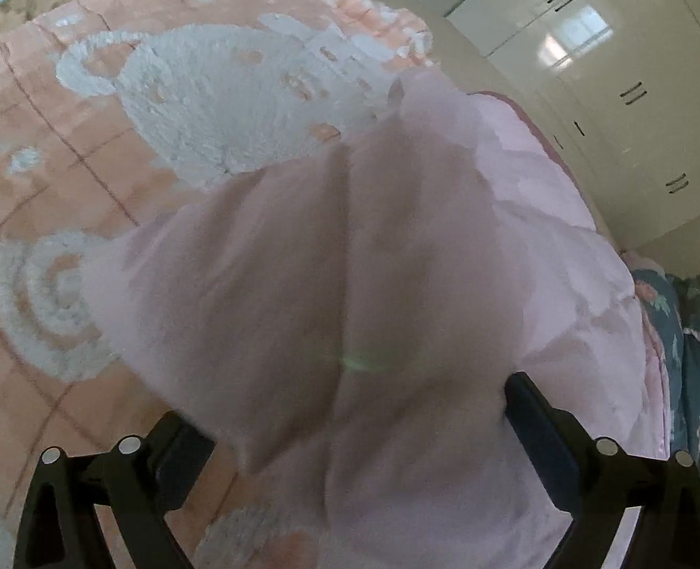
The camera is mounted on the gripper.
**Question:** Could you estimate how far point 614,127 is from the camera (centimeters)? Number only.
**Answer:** 152.7

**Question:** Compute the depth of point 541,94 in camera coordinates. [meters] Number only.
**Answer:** 1.690

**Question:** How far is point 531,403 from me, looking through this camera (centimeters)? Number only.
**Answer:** 8.6

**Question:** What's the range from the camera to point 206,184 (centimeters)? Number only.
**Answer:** 15.2

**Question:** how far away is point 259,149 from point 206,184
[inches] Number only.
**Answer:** 1.7

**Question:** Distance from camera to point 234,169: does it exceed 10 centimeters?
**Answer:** yes

